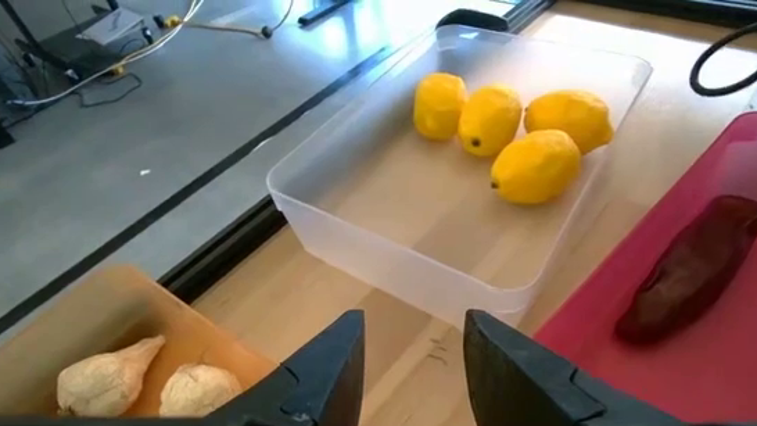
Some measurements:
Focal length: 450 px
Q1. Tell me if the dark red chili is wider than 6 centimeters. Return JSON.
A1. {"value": false}

